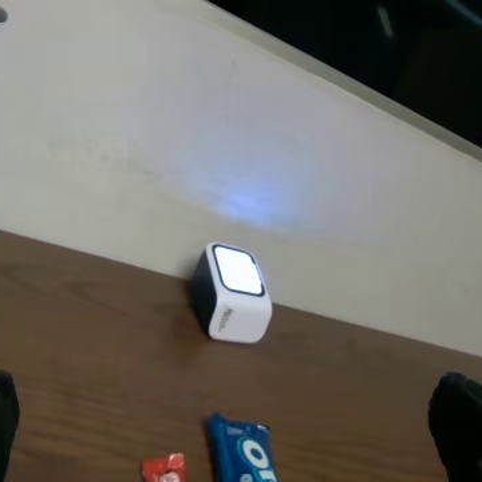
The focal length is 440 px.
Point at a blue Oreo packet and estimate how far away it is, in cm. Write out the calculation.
Pixel: (237, 437)
Edges: (213, 452), (268, 442)
Span in pixels = √((268 - 213)² + (452 - 442)²) = 56 px
Real span ≈ 5.1 cm
Distance = focal length · real span / span in pixels = 440 · 5.1 / 56 = 40.1 cm
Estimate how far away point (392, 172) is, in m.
0.69
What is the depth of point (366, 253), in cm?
74.0
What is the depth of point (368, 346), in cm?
74.2
